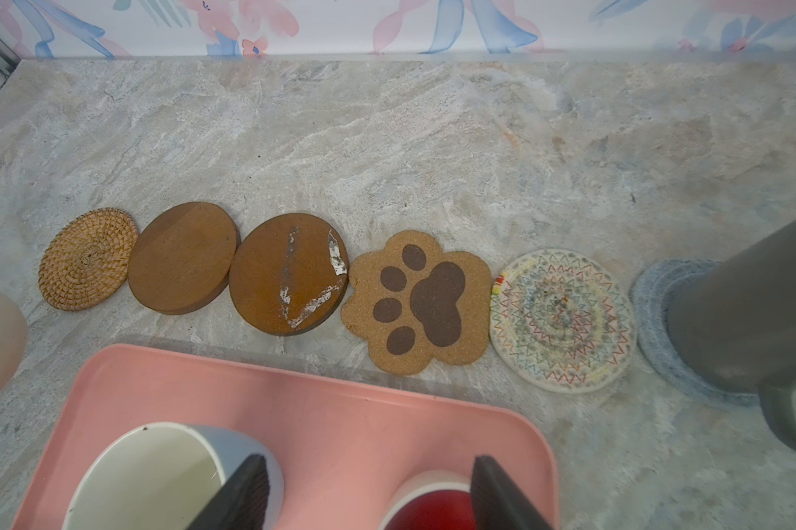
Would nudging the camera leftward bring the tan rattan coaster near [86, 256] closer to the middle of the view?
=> yes
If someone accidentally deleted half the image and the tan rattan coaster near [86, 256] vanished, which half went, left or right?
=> left
